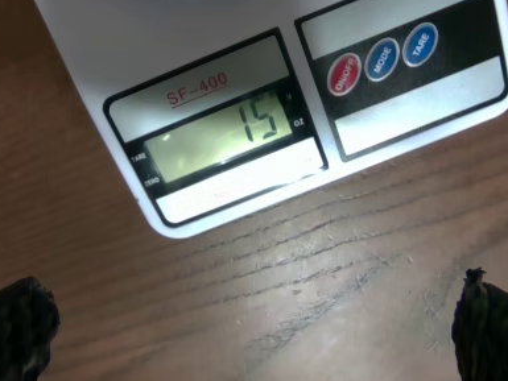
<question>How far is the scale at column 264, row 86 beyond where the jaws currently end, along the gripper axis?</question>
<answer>The fingertips would draw level with the scale at column 264, row 86 after a forward move of 77 millimetres.</answer>
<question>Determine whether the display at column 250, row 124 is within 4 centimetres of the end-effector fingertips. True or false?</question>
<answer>false</answer>
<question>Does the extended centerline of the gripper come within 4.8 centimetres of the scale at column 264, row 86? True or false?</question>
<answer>true</answer>
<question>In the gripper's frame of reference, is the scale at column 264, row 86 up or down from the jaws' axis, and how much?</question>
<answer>The gripper's vertical error to the scale at column 264, row 86, expressed in its own frame, is 28 millimetres up.</answer>
